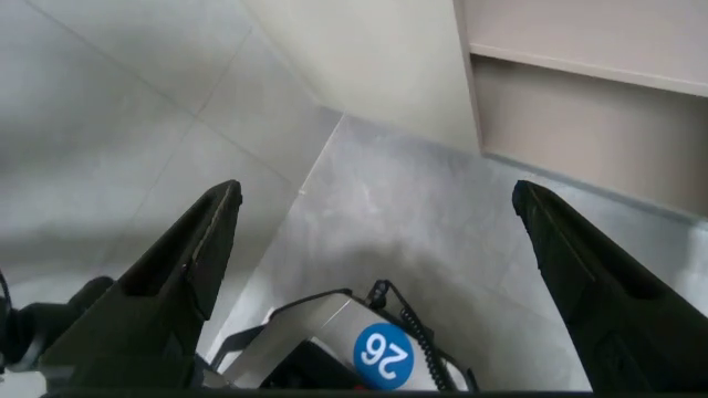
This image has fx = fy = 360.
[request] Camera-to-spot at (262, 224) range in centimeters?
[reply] approximately 94.0 cm
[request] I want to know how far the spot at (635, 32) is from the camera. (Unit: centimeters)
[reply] approximately 41.7 cm
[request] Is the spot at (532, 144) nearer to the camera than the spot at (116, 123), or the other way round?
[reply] the spot at (116, 123)
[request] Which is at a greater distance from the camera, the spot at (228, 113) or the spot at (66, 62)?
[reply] the spot at (228, 113)
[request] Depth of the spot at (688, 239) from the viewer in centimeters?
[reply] approximately 63.9 cm
